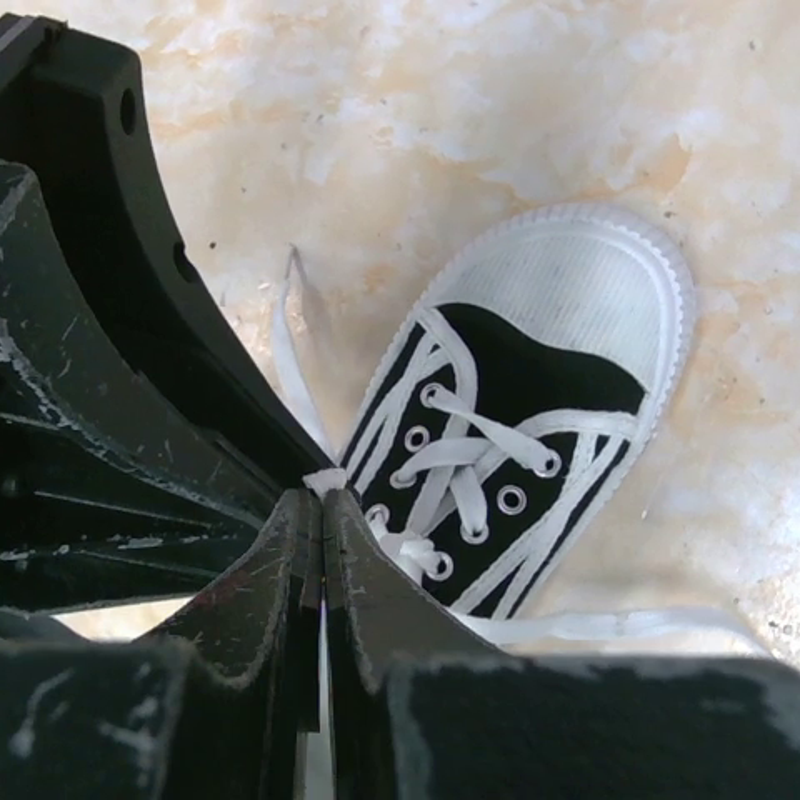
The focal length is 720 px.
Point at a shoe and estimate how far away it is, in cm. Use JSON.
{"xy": [524, 382], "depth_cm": 22.8}
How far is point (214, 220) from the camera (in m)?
0.325
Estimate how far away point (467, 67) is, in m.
0.281
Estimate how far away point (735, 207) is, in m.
0.245
